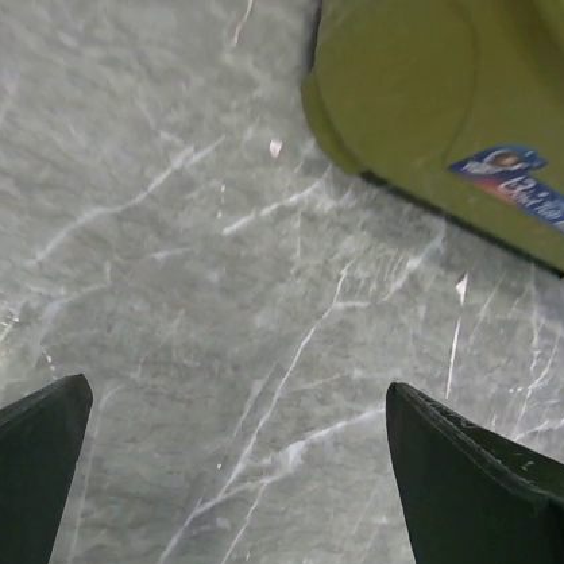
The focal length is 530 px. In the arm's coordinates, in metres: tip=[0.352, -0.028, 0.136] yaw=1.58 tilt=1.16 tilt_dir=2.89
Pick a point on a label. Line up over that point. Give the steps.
Label: at (502, 169)
Spot straight below the gripper: (112, 407)
Offset right in the picture ≈ 0.179 m
Offset up in the picture ≈ 0.133 m
Picture right, in the arm's axes = (cos(yaw), sin(yaw)) = (cos(1.58), sin(1.58)) = (-0.009, 1.000)
Picture up, in the arm's axes = (-sin(yaw), cos(yaw)) = (-1.000, -0.009)
Move = offset right · picture right + offset up · picture up = 0.179 · (-0.009, 1.000) + 0.133 · (-1.000, -0.009) = (-0.135, 0.178) m
New position = tip + move = (0.352, -0.028) + (-0.135, 0.178) = (0.217, 0.150) m
Length of the move = √((-0.135)² + 0.178²) = 0.223 m
Lined up to begin with (within 0.02 m)? 0.223 ≥ 0.02, so no
